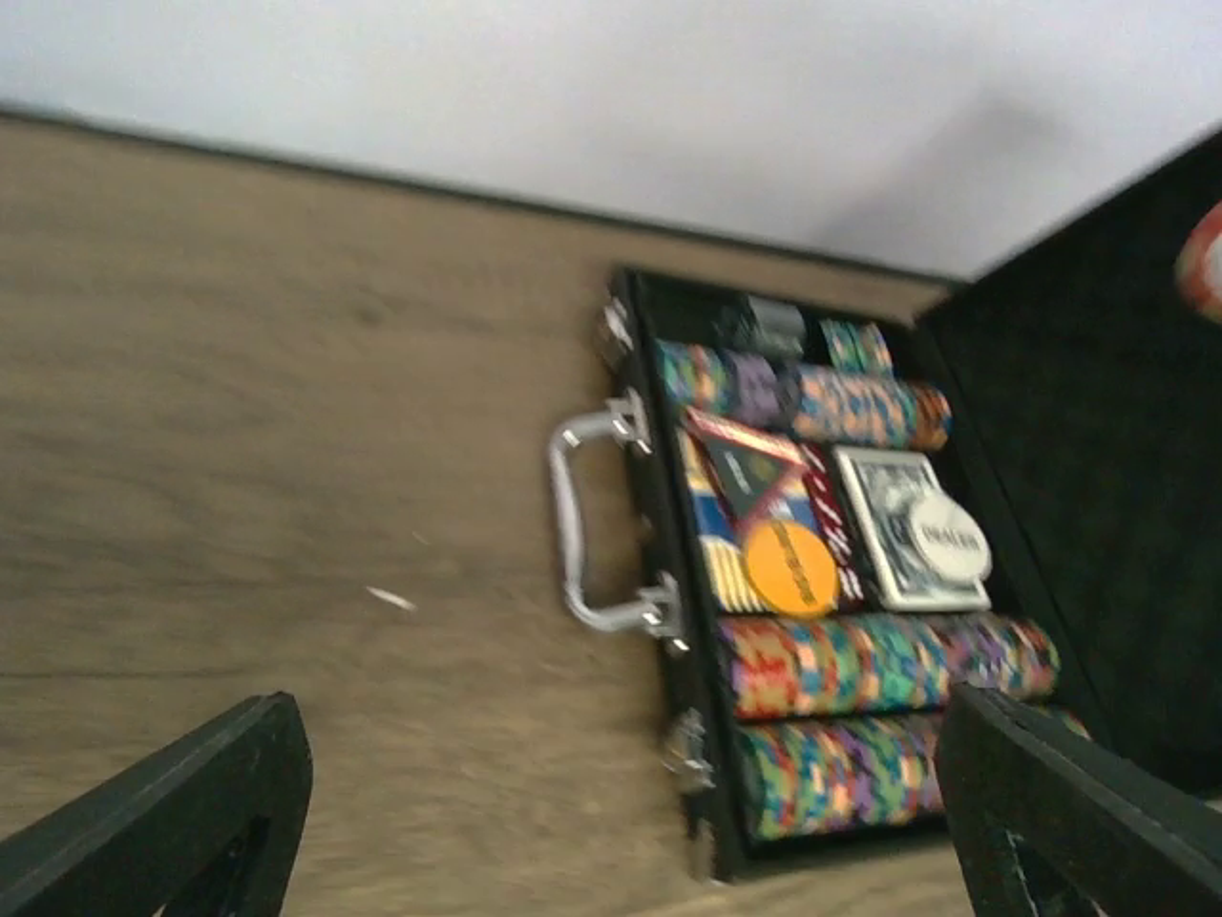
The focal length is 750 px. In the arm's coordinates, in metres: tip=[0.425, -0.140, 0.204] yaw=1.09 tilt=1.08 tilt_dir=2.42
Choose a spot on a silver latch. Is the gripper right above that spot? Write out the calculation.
Silver latch: pixel (684, 763)
Where the gripper would land: (381, 880)
Offset right in the image ≈ 0.103 m
Offset up in the image ≈ 0.041 m
Image right, in the arm's axes = (cos(yaw), sin(yaw)) = (cos(1.09), sin(1.09)) = (0.462, 0.887)
Image up, in the arm's axes = (-sin(yaw), cos(yaw)) = (-0.887, 0.462)
Move = offset right × image right + offset up × image up = 0.103 × (0.462, 0.887) + 0.041 × (-0.887, 0.462) = (0.011, 0.110) m
New position = tip + move = (0.425, -0.140) + (0.011, 0.110) = (0.436, -0.030) m
Distance to move = √(0.011² + 0.110²) = 0.111 m
Lined up (within 0.02 m)? 0.111 ≥ 0.02, so no
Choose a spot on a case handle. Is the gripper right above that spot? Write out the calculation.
Case handle: pixel (652, 612)
Where the gripper would land: (381, 880)
Offset right in the image ≈ 0.089 m
Offset up in the image ≈ 0.099 m
Image right, in the arm's axes = (cos(yaw), sin(yaw)) = (cos(1.09), sin(1.09)) = (0.462, 0.887)
Image up, in the arm's axes = (-sin(yaw), cos(yaw)) = (-0.887, 0.462)
Move = offset right × image right + offset up × image up = 0.089 × (0.462, 0.887) + 0.099 × (-0.887, 0.462) = (-0.047, 0.125) m
New position = tip + move = (0.425, -0.140) + (-0.047, 0.125) = (0.378, -0.015) m
Distance to move = √((-0.047)² + 0.125²) = 0.134 m
Lined up (within 0.02 m)? 0.134 ≥ 0.02, so no
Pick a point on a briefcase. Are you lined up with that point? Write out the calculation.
Briefcase: pixel (1037, 419)
Where the gripper would land: (381, 880)
Offset right in the image ≈ 0.306 m
Offset up in the image ≈ 0.228 m
Image right, in the arm's axes = (cos(yaw), sin(yaw)) = (cos(1.09), sin(1.09)) = (0.462, 0.887)
Image up, in the arm's axes = (-sin(yaw), cos(yaw)) = (-0.887, 0.462)
Move = offset right × image right + offset up × image up = 0.306 × (0.462, 0.887) + 0.228 × (-0.887, 0.462) = (-0.061, 0.377) m
New position = tip + move = (0.425, -0.140) + (-0.061, 0.377) = (0.364, 0.237) m
Distance to move = √((-0.061)² + 0.377²) = 0.382 m
Lined up (within 0.02 m)? 0.382 ≥ 0.02, so no
